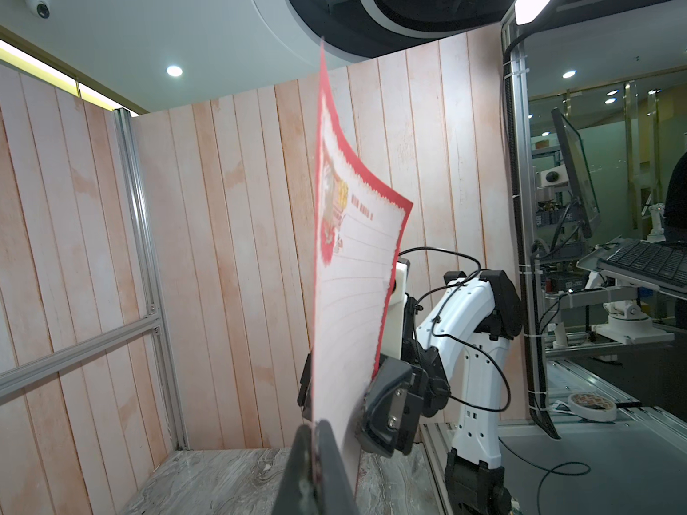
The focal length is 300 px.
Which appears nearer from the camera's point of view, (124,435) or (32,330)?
(32,330)

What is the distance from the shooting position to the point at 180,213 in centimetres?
80.8

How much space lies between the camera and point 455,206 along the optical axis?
2.534ft

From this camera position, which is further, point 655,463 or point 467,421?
point 655,463

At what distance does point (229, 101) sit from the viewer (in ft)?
2.583

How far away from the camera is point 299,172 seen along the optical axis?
791 mm

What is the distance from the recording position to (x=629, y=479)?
1.990 ft

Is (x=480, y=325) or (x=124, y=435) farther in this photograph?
(x=124, y=435)

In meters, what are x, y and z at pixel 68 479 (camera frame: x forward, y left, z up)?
(0.525, 0.543, -0.410)

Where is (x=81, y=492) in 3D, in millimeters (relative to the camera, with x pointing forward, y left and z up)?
(543, 533, -448)

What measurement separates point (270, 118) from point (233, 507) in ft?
2.848

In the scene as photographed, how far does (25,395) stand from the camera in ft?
1.580

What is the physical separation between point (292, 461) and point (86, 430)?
0.793 meters

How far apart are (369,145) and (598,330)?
104.9 centimetres

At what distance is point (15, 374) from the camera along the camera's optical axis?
0.460 metres

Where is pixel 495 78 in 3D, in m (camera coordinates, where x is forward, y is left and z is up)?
(0.741, -0.347, 0.387)

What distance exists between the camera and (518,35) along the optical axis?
2.235 feet

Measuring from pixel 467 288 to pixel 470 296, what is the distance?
0.063 feet

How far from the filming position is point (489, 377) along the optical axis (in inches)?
20.14

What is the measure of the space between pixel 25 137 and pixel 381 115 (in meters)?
0.775

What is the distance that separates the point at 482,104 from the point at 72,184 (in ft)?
3.178

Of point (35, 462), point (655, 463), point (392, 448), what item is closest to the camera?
point (392, 448)

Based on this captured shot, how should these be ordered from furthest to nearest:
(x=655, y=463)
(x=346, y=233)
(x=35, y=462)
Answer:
(x=655, y=463), (x=35, y=462), (x=346, y=233)
